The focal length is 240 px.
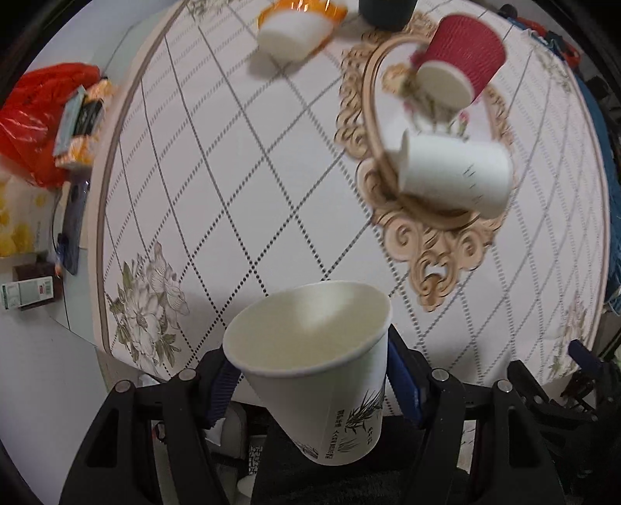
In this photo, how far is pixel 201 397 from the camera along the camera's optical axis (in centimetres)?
6.6

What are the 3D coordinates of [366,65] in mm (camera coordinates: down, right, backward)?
(-218, 59, -189)

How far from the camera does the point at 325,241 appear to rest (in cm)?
21.2

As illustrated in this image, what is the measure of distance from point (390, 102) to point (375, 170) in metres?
0.082

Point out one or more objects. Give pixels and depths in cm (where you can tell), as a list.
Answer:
- plain white cup (454,175): 14.3 cm
- orange-and-white cup (296,27)
- red bag (35,113)
- red ribbed cup (461,58)
- patterned round table (241,186): 21.3 cm

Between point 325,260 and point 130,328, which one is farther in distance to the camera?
point 130,328

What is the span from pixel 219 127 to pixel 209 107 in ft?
0.120

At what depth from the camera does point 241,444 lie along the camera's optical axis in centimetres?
59.1

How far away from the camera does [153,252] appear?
22.8cm

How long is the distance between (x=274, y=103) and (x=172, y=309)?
247 millimetres

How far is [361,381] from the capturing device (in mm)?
76

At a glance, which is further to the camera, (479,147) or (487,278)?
(487,278)

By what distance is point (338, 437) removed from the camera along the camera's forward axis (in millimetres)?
81

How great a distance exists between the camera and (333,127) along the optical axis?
0.659ft

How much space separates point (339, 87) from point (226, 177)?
0.149 meters

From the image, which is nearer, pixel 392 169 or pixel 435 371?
pixel 435 371

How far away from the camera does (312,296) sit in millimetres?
136

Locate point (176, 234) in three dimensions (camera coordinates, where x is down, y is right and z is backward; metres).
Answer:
(-0.031, -0.144, -0.223)
